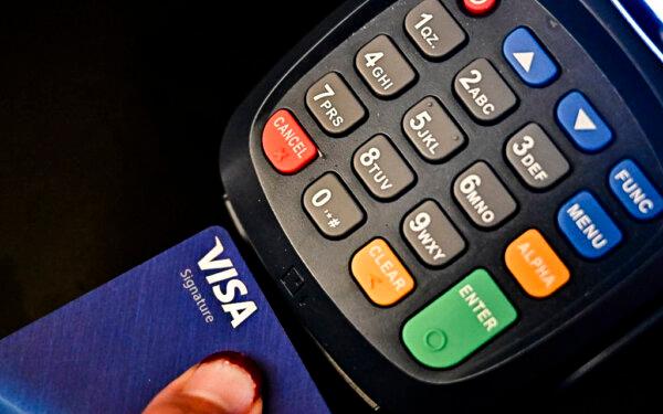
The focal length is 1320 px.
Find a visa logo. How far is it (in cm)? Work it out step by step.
Location: (229, 285)
Edge pixels: (214, 237), (244, 320)
Apparent size = sqrt((244 - 214)^2 + (320 - 237)^2) = 88 px
True size ≈ 2.1 cm
Depth = focal length * true size / apparent size = 1320 * 2.1 / 88 = 31.5 cm
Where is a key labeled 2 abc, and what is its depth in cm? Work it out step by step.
Location: (484, 92)
Edge pixels: (464, 69), (504, 115)
Apparent size = sqrt((504 - 464)^2 + (115 - 69)^2) = 61 px
True size ≈ 1.4 cm
Depth = focal length * true size / apparent size = 1320 * 1.4 / 61 = 30.3 cm
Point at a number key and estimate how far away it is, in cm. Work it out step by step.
Location: (432, 130)
Edge pixels: (414, 105), (450, 155)
Apparent size = sqrt((450 - 414)^2 + (155 - 105)^2) = 62 px
True size ≈ 1.4 cm
Depth = focal length * true size / apparent size = 1320 * 1.4 / 62 = 29.8 cm
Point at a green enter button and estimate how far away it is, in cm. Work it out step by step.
Location: (459, 321)
Edge pixels: (412, 353), (502, 293)
Apparent size = sqrt((502 - 412)^2 + (353 - 293)^2) = 108 px
True size ≈ 2.4 cm
Depth = focal length * true size / apparent size = 1320 * 2.4 / 108 = 29.3 cm
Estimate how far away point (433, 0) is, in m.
0.304
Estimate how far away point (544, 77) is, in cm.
29.5
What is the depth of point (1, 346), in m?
0.324
